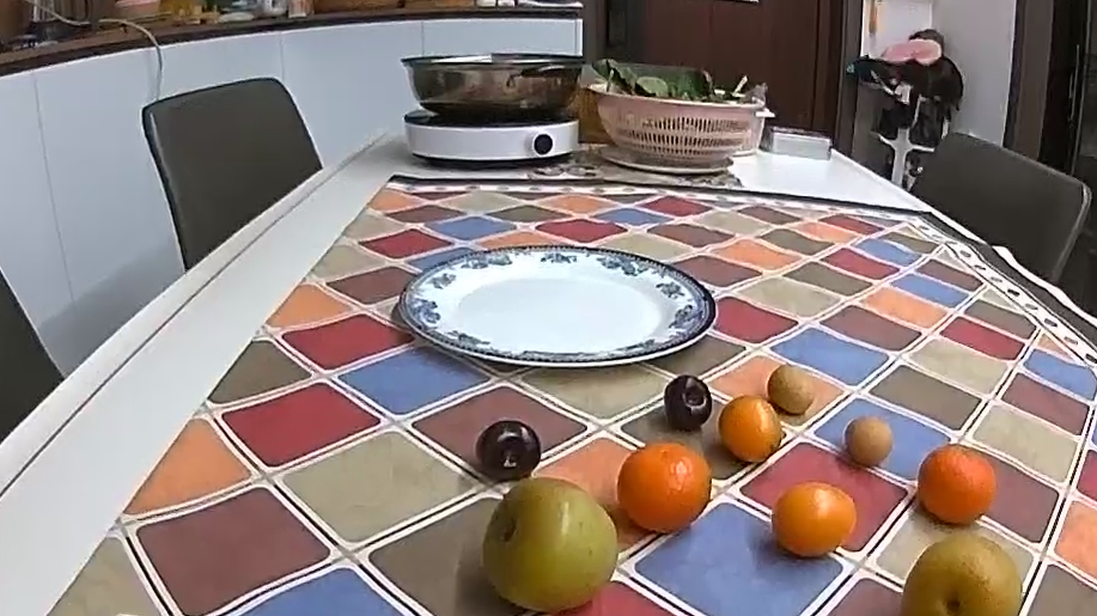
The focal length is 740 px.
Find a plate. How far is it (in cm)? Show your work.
Position in the image: (558, 310)
Opposite edges: (395, 308), (715, 308)
Apparent size = 715 - 395 = 320 px
True size ≈ 21.6 cm
Depth = focal length · true size / apparent size = 740 · 21.6 / 320 = 50.0 cm
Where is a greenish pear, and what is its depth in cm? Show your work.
Position in the image: (549, 543)
Opposite edges: (490, 518), (611, 578)
Apparent size = √((611 - 490)² + (578 - 518)²) = 135 px
True size ≈ 4.8 cm
Depth = focal length · true size / apparent size = 740 · 4.8 / 135 = 26.3 cm
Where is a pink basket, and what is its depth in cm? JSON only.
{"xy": [677, 121], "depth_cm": 84.3}
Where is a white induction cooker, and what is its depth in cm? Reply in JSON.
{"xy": [489, 136], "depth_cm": 88.9}
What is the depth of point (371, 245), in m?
0.65
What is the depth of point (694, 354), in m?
0.45
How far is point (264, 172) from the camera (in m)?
1.03
